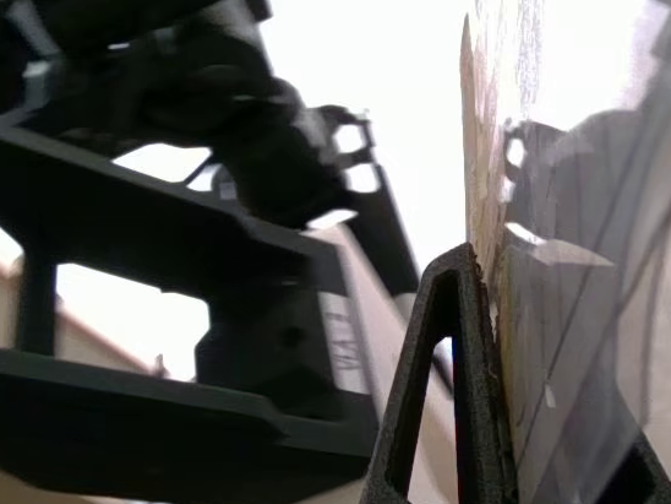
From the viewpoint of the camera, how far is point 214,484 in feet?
0.76

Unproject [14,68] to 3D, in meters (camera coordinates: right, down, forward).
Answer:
(-0.196, -0.112, 0.517)

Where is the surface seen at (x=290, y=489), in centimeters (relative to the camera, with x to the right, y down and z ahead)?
(-1.4, 7.3, 24.5)

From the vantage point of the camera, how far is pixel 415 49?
2005 mm

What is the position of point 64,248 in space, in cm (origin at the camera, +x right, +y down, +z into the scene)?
(-8.4, -0.1, 25.8)

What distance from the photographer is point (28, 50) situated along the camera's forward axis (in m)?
0.51

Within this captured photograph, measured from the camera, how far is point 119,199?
0.25 metres

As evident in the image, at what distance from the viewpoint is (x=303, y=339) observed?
0.873 feet

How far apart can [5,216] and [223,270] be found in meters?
0.07

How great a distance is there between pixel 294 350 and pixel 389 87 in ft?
5.78

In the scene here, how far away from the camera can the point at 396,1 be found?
2045 millimetres

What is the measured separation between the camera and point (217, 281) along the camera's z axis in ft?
0.94

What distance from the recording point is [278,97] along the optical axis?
22.17 inches

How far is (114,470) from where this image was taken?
0.709 ft
